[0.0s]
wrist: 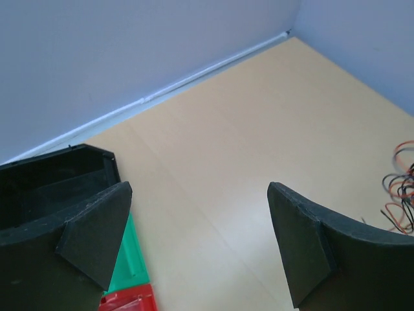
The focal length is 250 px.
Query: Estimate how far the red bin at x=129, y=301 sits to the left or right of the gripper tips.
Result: Left: 10.4 centimeters
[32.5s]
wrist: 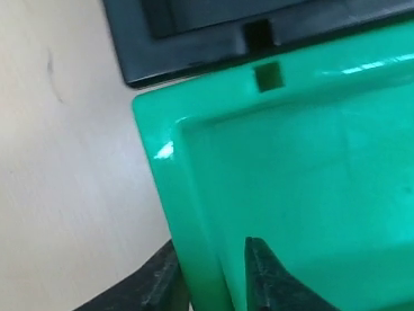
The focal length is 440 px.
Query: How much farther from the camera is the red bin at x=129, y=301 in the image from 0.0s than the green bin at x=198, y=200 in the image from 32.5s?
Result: 23.0 centimeters
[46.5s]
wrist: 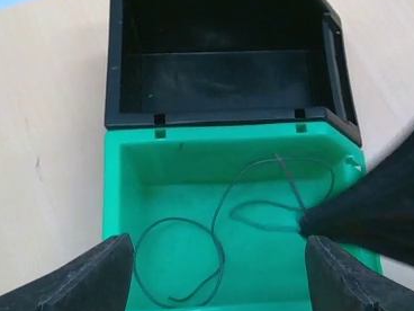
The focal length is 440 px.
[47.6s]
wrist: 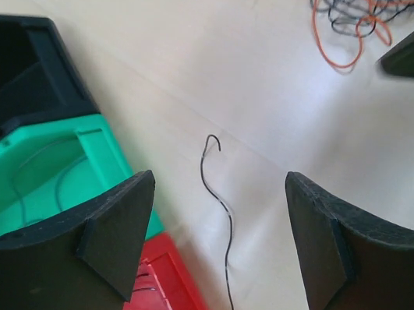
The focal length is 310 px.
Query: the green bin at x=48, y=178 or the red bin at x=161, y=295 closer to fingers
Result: The red bin
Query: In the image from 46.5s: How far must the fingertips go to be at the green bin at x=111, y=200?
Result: 13.0 centimeters
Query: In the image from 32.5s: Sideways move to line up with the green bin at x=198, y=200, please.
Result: Left: 0.4 centimeters
